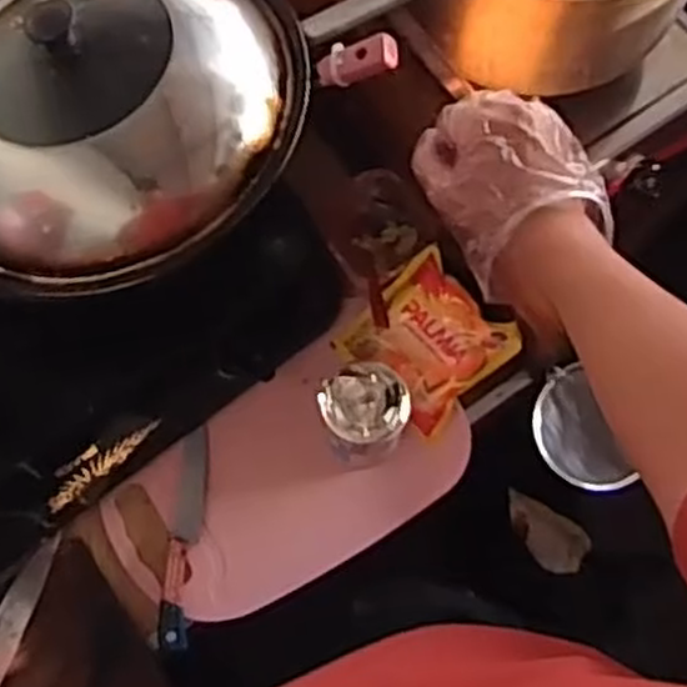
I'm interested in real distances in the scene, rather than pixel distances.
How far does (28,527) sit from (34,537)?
1.2 cm

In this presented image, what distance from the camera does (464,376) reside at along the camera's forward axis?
2.873 ft

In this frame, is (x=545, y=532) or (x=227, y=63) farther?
(x=545, y=532)

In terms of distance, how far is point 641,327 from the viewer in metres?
0.538

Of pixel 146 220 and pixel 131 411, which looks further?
pixel 131 411

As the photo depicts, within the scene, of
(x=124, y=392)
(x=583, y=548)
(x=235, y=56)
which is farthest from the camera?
(x=583, y=548)

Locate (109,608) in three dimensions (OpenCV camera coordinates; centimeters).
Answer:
(-21.0, 23.8, 83.4)

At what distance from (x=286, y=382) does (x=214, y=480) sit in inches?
4.51

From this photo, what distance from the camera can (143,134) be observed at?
2.392ft

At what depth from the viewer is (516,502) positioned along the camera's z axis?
1112mm

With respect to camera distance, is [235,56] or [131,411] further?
[131,411]

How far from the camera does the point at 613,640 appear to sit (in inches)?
43.16

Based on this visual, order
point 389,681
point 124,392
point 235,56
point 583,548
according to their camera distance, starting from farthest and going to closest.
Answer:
point 583,548, point 124,392, point 235,56, point 389,681

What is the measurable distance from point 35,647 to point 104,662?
6.2 cm

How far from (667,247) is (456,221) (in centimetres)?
75.8

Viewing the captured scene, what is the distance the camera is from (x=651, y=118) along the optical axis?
0.940m

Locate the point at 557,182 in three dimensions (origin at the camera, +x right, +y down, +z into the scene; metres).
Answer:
(0.144, -0.108, 0.635)

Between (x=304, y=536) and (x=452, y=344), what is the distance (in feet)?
0.742

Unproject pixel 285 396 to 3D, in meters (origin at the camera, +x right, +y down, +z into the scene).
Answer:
(-0.055, 0.050, 0.890)

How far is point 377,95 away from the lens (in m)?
0.948

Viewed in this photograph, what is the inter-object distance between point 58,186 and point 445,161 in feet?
0.979

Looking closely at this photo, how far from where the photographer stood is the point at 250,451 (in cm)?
87.5

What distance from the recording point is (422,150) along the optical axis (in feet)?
2.229
